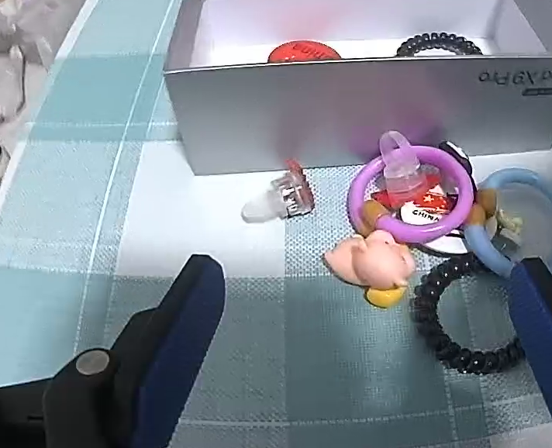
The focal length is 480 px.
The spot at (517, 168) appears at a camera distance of 19.6 centimeters.
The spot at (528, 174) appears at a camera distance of 19.3 centimeters.
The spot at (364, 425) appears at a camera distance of 15.7 centimeters.
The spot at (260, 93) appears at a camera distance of 17.8 centimeters.
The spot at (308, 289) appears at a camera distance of 18.8 centimeters.
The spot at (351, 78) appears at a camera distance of 17.2 centimeters.
